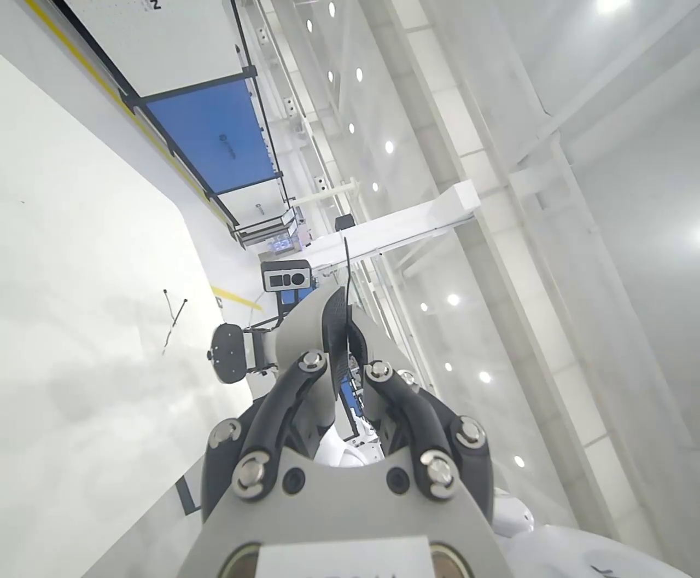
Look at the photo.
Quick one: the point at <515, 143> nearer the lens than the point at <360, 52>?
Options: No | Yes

Yes

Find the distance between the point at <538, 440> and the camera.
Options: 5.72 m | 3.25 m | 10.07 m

3.25 m

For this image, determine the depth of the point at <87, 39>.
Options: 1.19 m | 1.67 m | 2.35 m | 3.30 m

1.19 m

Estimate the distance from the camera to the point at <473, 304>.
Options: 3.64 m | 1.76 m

3.64 m

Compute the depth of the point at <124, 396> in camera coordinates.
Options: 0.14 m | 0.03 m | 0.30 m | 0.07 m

0.30 m

